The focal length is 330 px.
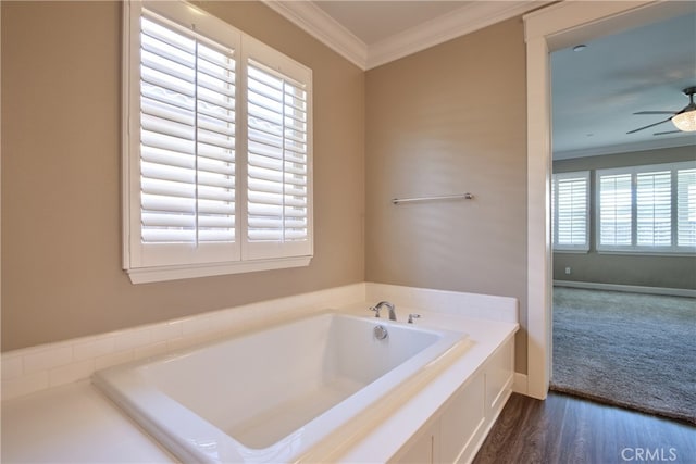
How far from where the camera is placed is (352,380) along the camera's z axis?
2.05 meters

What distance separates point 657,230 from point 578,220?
114cm

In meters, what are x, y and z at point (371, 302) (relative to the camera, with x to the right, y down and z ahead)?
(0.20, 0.61, 2.81)

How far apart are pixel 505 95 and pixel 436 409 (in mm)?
2043

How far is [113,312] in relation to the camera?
1.40m

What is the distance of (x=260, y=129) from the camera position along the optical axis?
6.39ft

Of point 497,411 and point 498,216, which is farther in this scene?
point 498,216

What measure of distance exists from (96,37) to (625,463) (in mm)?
2998

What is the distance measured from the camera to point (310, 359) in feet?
6.64

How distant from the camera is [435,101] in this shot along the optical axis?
2.53 m

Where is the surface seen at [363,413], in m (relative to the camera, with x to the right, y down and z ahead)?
(0.05, 0.56, 1.01)

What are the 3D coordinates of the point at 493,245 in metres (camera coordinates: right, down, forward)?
(1.01, 0.09, 2.26)

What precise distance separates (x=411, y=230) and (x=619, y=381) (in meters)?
1.78

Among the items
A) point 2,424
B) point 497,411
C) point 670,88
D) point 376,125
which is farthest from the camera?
point 670,88

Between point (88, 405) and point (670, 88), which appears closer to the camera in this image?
point (88, 405)

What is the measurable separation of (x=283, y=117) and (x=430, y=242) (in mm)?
1416

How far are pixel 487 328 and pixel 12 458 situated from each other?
213 cm

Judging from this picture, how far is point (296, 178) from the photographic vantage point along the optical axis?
2.19 metres

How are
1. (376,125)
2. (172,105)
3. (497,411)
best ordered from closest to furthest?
(172,105), (497,411), (376,125)

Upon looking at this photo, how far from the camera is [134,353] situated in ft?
4.76

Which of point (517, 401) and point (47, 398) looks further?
point (517, 401)

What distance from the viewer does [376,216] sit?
2854mm

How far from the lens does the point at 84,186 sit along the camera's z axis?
4.31ft
